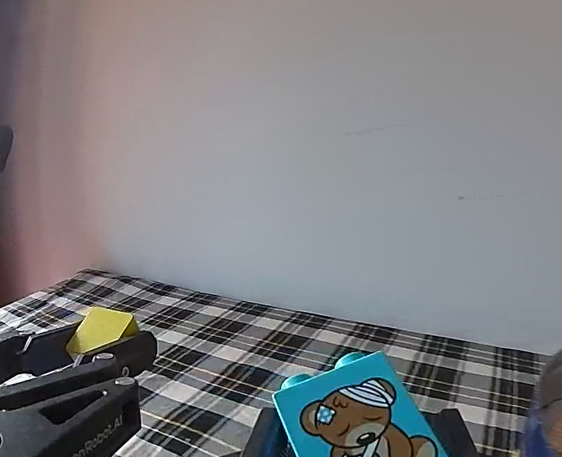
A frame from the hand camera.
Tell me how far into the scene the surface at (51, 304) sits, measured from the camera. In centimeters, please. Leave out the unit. 48.2
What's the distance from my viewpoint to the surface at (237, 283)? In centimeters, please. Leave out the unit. 49.3
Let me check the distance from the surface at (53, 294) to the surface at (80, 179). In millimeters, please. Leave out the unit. 185
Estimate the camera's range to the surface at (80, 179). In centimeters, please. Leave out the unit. 61.0
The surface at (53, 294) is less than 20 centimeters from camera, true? no
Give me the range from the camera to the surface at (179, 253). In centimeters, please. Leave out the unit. 53.0
